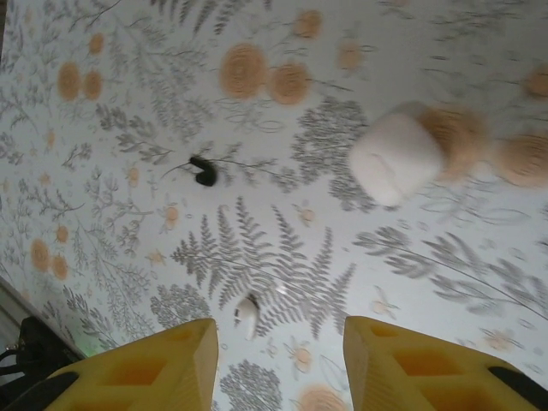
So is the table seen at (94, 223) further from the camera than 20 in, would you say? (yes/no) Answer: no
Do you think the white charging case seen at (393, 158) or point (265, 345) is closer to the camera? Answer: the white charging case seen at (393, 158)
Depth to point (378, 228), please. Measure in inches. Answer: roughly 8.1 in
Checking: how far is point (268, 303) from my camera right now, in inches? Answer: roughly 9.7 in
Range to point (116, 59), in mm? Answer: roughly 309 mm
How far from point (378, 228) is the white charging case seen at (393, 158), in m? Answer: roughly 0.047 m
